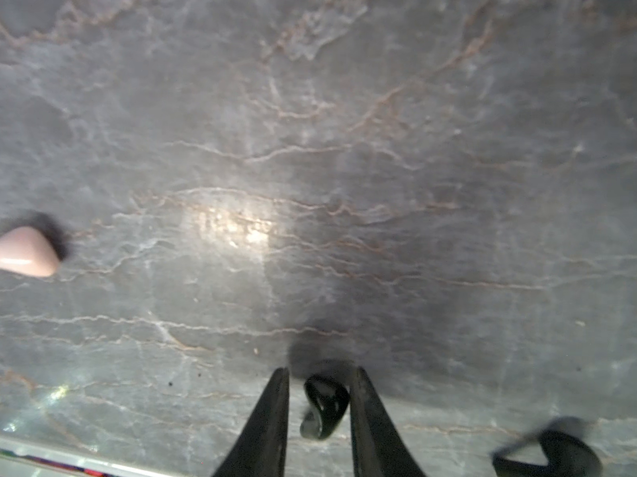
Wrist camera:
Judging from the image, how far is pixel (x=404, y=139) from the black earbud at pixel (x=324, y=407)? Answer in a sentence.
The distance is about 8.8 cm.

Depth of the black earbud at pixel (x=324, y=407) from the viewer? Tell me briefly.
Around 9.8 cm.

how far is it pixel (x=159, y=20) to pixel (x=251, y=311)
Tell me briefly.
Approximately 8.1 cm.

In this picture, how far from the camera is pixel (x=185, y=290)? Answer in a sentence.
I'd estimate 9.4 cm.

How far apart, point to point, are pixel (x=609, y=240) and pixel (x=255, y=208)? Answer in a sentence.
My estimate is 9.7 cm.

